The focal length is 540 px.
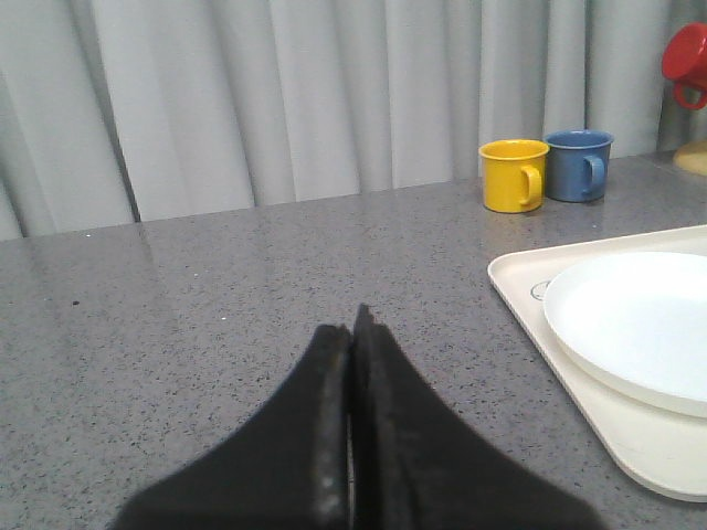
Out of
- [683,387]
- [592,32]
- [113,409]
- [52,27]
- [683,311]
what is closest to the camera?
[683,387]

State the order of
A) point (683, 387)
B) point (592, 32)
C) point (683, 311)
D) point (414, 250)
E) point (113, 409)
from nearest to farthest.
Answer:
point (683, 387)
point (113, 409)
point (683, 311)
point (414, 250)
point (592, 32)

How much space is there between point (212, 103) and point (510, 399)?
507mm

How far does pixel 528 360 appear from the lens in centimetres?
38.6

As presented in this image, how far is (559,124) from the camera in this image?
29.20 inches

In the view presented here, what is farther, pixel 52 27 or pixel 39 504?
pixel 52 27

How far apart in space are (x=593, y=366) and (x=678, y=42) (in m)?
0.501

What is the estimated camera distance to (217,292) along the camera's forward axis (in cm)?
52.6

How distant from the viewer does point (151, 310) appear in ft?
1.665

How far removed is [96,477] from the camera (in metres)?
0.328

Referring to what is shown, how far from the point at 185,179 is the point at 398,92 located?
300 millimetres

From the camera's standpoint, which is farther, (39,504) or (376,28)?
(376,28)

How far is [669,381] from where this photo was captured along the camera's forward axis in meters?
0.349

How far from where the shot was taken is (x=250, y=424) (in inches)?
3.07

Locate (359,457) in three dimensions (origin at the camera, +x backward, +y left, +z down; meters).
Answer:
(-0.092, -0.001, 0.037)

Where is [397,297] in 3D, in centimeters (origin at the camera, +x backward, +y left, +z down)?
(-48.4, -3.8, 5.1)

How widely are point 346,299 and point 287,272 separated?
0.090m

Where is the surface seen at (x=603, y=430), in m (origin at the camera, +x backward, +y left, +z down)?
(-0.306, -0.140, 0.106)

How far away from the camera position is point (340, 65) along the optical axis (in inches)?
27.10

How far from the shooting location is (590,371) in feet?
1.162

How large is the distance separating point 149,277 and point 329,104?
310 mm

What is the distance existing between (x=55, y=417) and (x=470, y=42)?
61.2 centimetres
